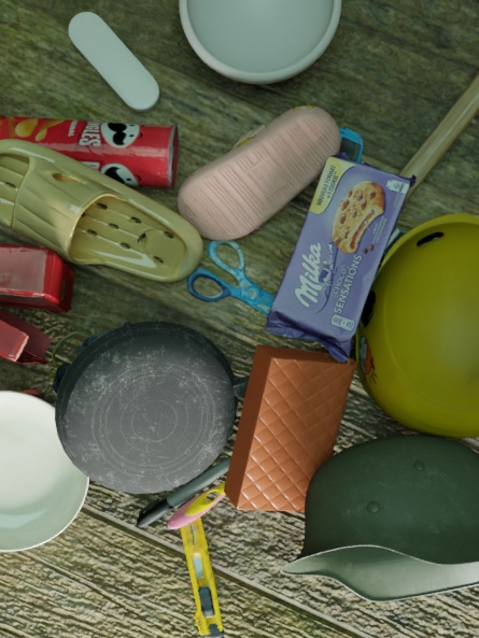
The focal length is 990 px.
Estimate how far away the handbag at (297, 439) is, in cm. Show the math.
Edges: (306, 351), (268, 511)
Physical size ~ 17.8 cm
Size in the image = sqrt((306 - 268)**2 + (511 - 351)**2) = 164 px
Depth = focal length * physical size / size in the image = 990 * 17.8 / 164 = 107.5 cm
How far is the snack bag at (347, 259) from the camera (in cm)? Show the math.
Edges: (370, 165), (306, 340)
Physical size ~ 19.6 cm
Size in the image = sqrt((370 - 306)**2 + (340 - 165)**2) = 186 px
Depth = focal length * physical size / size in the image = 990 * 19.6 / 186 = 104.3 cm
